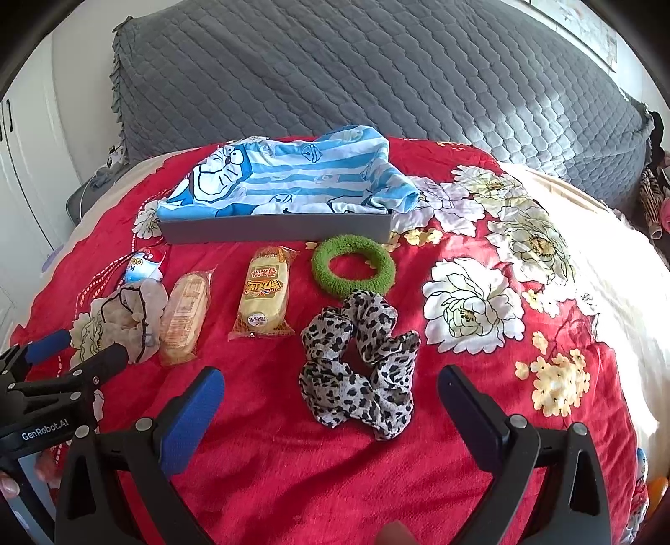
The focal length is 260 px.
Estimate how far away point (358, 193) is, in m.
0.34
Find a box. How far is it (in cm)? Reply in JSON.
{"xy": [315, 227], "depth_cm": 26.7}
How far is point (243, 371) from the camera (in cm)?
18.3
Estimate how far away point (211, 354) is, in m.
0.19
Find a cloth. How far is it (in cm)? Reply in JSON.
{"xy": [343, 171], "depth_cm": 37.7}
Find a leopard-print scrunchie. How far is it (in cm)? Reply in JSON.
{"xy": [336, 394], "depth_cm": 13.6}
